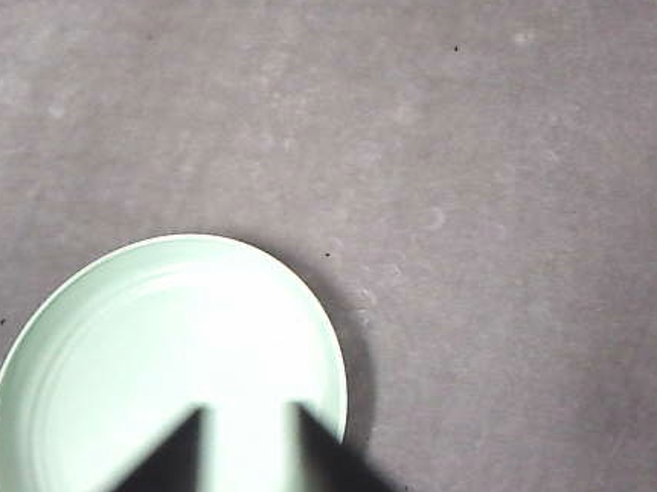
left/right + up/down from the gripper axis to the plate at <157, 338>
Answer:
left: 5.3cm, down: 11.9cm
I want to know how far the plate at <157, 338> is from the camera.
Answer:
around 40.7cm
